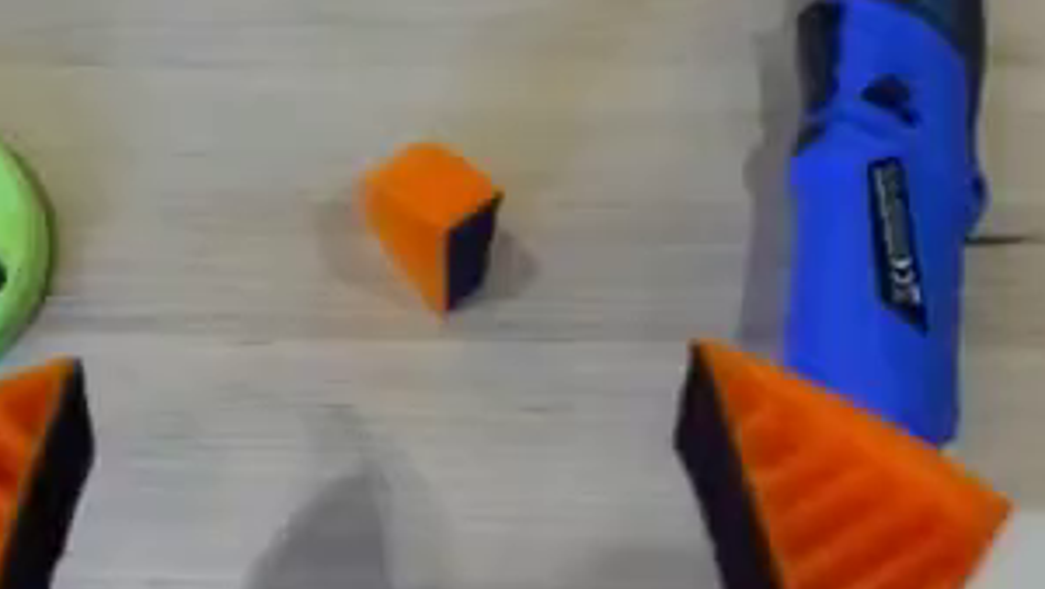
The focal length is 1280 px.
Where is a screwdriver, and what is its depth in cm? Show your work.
Position in the image: (893, 127)
Edges: (800, 138), (978, 147)
Size in the image = sqrt((978 - 800)^2 + (147 - 138)^2) = 178 px
Physical size: about 5.0 cm
Distance from the camera = focal length * physical size / size in the image = 1280 * 5.0 / 178 = 36.0 cm
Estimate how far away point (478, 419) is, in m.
0.391
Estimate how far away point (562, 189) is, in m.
0.406
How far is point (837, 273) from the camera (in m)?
0.357
